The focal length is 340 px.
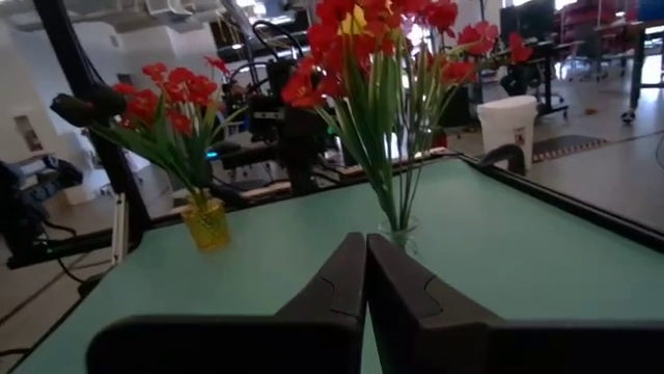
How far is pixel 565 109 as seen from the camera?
436.5 centimetres

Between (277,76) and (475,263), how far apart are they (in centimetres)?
44.2

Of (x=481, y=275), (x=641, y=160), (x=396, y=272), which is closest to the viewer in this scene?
(x=396, y=272)

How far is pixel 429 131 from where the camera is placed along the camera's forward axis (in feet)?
1.09

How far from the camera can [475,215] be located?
52.0 centimetres

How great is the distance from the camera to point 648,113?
3627 millimetres

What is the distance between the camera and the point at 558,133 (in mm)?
3622

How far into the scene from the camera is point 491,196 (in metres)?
0.57

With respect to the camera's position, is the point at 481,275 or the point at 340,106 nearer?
the point at 340,106

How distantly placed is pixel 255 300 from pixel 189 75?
339mm

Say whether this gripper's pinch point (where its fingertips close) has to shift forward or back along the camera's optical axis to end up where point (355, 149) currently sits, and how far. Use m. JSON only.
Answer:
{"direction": "forward", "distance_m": 0.195}

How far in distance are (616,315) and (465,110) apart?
14.848ft

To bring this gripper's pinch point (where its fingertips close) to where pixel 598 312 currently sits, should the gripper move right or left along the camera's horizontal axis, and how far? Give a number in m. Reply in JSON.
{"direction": "right", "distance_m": 0.229}

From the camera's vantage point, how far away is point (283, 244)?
0.55 meters

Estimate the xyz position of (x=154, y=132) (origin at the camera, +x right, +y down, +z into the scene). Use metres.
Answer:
(-0.272, -0.084, 0.503)

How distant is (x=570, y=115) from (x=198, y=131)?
189.21 inches

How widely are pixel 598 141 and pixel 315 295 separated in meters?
4.05

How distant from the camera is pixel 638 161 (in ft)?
8.63

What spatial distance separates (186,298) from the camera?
1.496 feet

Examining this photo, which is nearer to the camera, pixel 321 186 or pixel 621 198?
pixel 321 186

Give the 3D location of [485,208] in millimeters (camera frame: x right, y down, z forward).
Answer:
(238, 32, 536)

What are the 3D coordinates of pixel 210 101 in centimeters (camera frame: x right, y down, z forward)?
(-19.2, -13.3, 51.7)

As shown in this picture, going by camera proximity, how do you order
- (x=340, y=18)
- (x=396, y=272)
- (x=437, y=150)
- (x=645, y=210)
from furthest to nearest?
(x=645, y=210) > (x=437, y=150) > (x=340, y=18) > (x=396, y=272)

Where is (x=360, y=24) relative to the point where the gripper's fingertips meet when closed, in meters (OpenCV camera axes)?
(0.010, -0.153, 0.168)

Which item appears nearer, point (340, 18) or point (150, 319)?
point (150, 319)

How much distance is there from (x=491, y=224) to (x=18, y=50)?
528.7 centimetres

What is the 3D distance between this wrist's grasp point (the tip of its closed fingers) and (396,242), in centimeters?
21.1
